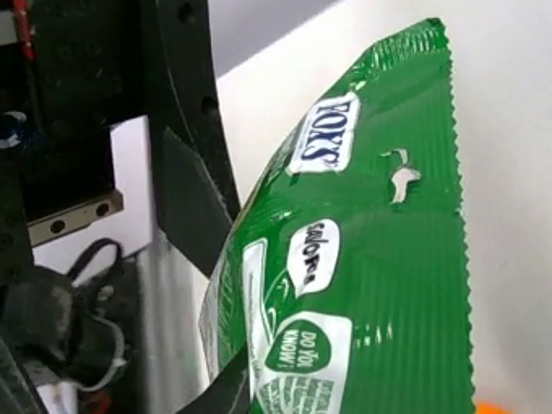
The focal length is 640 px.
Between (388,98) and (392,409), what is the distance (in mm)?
82

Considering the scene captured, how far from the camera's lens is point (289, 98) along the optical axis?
625 millimetres

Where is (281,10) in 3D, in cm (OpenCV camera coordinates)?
(0.7, -21.0, 71.5)

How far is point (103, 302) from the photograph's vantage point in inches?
24.88

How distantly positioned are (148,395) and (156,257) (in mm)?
144

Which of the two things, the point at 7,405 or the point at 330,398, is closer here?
the point at 330,398

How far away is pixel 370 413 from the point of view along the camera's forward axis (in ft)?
0.276

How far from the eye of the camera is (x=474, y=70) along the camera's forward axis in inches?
20.08

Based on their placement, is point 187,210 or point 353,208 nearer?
point 353,208

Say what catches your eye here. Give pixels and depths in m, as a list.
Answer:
- pouch (364, 323): 0.096 m

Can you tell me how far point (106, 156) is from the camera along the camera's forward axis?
267mm

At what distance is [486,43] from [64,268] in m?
0.475

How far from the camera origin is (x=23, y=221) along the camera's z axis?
0.779ft

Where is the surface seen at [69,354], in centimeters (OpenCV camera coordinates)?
(-17.1, 12.3, 52.6)

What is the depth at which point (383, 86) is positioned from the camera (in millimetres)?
151

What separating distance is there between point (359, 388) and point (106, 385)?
530 millimetres

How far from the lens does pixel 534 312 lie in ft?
1.285
